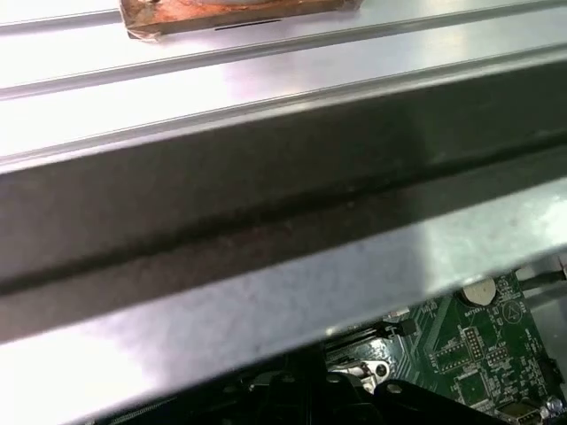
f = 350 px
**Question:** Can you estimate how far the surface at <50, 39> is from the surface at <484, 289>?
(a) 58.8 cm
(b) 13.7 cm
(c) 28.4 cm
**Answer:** c

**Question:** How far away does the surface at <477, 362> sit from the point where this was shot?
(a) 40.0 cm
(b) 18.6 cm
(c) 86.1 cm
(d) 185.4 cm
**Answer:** b

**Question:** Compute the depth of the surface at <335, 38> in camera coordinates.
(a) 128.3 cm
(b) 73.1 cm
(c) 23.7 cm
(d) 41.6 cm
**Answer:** c

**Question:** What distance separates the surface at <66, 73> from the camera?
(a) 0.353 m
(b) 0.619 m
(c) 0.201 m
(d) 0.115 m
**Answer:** c

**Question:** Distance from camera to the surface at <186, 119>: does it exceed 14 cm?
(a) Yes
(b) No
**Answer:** a

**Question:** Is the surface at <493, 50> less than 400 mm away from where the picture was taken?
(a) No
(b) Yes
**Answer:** b

